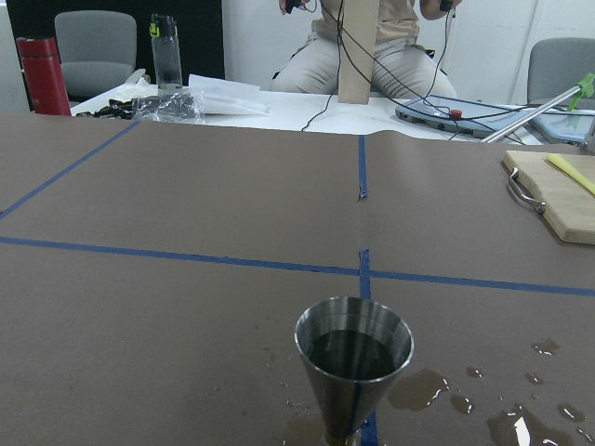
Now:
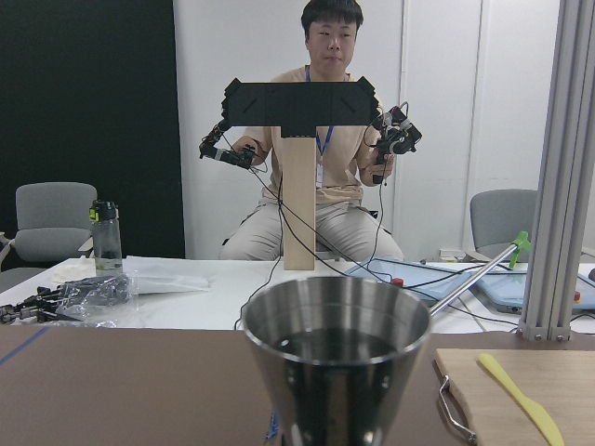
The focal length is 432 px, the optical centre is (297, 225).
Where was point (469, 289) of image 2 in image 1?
[525, 125]
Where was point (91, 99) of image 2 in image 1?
out of view
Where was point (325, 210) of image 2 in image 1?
[380, 47]
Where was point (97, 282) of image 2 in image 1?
[164, 97]
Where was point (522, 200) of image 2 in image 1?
[588, 50]
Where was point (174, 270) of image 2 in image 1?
[233, 93]
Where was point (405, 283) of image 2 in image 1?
[463, 115]
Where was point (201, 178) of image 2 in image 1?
[241, 13]
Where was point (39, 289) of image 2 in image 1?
[111, 101]
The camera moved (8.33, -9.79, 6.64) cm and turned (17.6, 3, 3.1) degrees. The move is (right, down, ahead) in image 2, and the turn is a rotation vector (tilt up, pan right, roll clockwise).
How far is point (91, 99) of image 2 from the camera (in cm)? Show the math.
Match in image 1: out of view, so can't triangulate
Estimated depth ~ 233.4 cm
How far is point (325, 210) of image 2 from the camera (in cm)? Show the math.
Match in image 1: (380, 47)
Lens distortion: small
Corrected for the turn = (380, 47) rotated by (-17.6, -3, -3.1) degrees = (346, 186)
Parallax in y = 186 - 210 = -24 px
Pixels from centre = 186 - 225 = -39 px
Depth = (focal length * move down - pixels from centre * move ahead) / parallax = (432 * (-9.79) - (-39) * 6.64) / (-24) = (-4229.28 - (-258.96)) / (-24) = -3970.32 / (-24) = 165.4 cm
